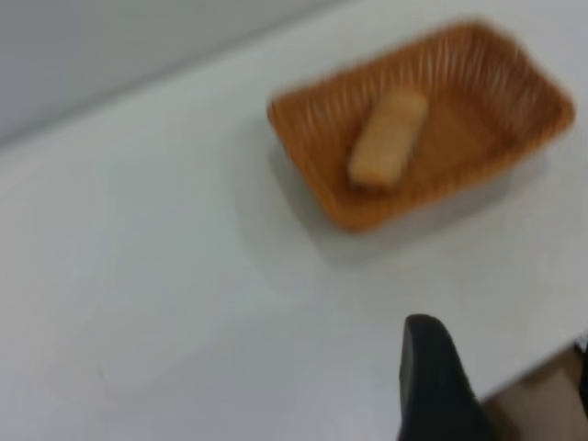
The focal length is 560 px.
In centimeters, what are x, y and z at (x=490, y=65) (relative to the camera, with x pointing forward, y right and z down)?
(67.9, 22.7, -19.4)

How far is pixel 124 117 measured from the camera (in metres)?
0.771

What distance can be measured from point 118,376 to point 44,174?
30.4cm

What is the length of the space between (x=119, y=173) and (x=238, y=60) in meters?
0.244

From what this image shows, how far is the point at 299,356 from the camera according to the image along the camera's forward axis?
0.563 meters

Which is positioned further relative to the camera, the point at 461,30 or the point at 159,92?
the point at 159,92

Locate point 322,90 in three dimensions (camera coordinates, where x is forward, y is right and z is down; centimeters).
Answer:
(64.8, 2.5, -15.8)

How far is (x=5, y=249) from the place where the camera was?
2.155ft

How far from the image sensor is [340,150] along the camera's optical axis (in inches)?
27.09

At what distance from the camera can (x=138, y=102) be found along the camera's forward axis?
78.6 centimetres

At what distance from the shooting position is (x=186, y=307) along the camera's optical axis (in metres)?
0.600

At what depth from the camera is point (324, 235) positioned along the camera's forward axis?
63.9 centimetres

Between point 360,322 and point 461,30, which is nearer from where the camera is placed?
point 360,322

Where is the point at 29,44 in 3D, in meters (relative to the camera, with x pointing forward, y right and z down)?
(0.689, -0.327, -0.222)

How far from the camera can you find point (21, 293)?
0.622 meters

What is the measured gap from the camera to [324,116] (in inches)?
26.42

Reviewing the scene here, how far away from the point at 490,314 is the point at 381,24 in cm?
47.4

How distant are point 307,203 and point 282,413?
0.244 metres

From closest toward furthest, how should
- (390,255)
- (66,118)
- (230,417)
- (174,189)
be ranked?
1. (230,417)
2. (390,255)
3. (174,189)
4. (66,118)

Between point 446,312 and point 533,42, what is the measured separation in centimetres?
44.0

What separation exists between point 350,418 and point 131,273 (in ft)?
0.933

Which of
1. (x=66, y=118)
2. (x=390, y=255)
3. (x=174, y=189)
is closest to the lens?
(x=390, y=255)

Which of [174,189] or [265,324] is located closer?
[265,324]
